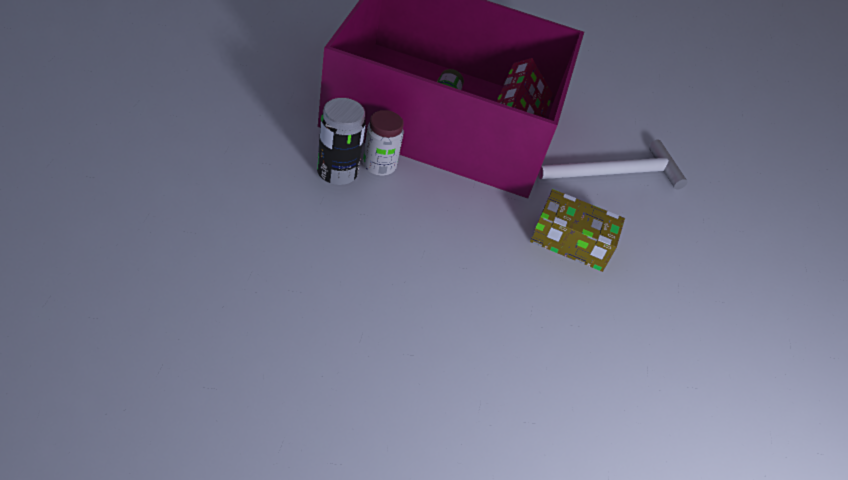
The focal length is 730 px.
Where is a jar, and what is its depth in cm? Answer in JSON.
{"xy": [340, 141], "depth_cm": 115.7}
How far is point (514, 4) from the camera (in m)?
1.721
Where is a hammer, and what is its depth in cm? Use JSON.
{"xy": [621, 167], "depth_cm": 136.3}
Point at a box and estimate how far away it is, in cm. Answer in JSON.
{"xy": [578, 230], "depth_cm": 117.3}
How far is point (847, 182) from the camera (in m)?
1.490
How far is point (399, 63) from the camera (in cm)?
148.6
